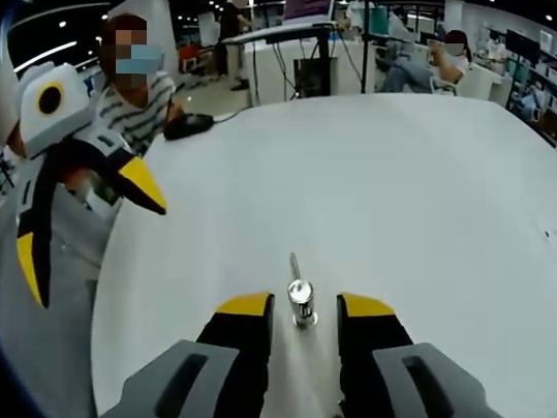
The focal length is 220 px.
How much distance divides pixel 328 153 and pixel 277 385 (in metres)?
0.271

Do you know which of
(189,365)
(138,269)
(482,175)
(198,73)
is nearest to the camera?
(189,365)

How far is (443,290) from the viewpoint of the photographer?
0.453 feet

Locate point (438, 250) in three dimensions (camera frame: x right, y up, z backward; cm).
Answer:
(14.9, -4.2, -16.4)

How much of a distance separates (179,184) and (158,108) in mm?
533

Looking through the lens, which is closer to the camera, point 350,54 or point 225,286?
point 225,286

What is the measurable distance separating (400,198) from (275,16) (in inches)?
189.61

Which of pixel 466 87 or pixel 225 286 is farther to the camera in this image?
pixel 466 87

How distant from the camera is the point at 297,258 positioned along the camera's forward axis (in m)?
0.186

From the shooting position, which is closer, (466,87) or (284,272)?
(284,272)

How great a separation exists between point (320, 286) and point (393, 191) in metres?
0.138

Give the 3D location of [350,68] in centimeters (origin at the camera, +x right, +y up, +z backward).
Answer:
(60.8, 122.4, -155.2)

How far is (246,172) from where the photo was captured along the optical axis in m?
0.279

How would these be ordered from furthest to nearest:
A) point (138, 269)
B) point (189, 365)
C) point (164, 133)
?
point (164, 133)
point (138, 269)
point (189, 365)

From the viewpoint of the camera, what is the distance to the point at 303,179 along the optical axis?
25.5 cm

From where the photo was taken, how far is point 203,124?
384mm

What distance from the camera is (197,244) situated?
0.209 m

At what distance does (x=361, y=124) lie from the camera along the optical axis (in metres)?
0.337

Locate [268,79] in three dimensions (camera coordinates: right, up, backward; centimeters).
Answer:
(-11.6, 115.4, -171.3)

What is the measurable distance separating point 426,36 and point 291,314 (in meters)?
5.697

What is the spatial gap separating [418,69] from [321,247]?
6.549 feet

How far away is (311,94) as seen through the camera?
7.131 ft

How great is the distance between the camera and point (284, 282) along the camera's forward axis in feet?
0.564
